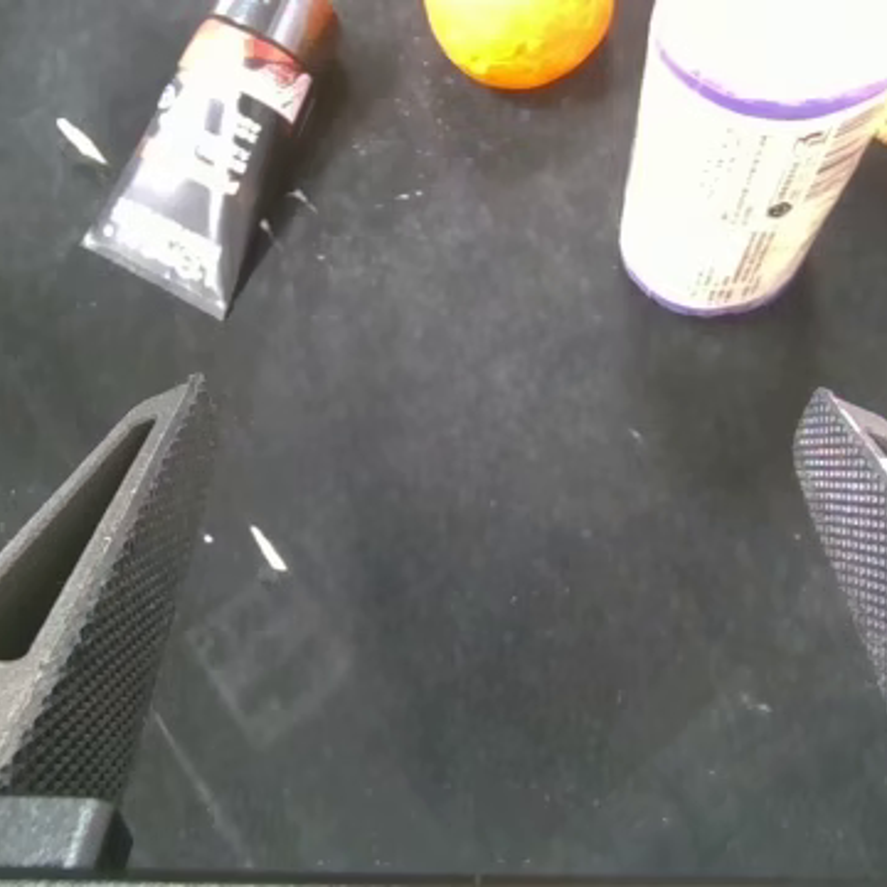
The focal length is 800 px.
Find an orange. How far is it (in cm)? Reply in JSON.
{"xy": [513, 40], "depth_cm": 28.4}
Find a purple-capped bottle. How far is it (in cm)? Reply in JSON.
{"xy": [772, 75], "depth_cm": 18.0}
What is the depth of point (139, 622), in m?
0.10
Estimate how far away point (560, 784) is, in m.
0.25
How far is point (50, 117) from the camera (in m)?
0.36
